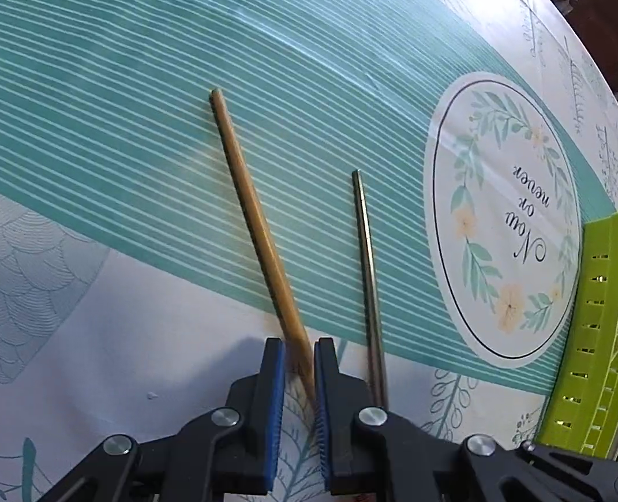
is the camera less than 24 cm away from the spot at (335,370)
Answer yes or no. yes
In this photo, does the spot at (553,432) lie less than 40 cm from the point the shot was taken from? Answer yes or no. yes
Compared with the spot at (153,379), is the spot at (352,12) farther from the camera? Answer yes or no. yes
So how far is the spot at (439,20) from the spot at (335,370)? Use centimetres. roughly 22.2 cm
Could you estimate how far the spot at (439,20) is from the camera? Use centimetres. roughly 18.8 cm
